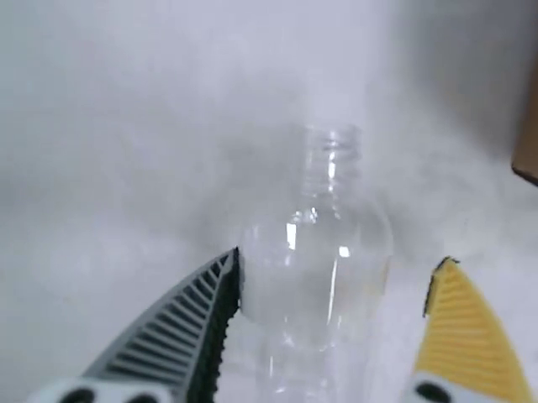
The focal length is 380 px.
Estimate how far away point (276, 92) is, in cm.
11.1
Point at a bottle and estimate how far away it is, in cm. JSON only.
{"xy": [316, 247], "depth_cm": 12.1}
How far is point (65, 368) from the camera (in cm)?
14.9
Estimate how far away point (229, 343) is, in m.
0.14
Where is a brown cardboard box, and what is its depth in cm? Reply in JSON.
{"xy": [525, 153], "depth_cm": 10.8}
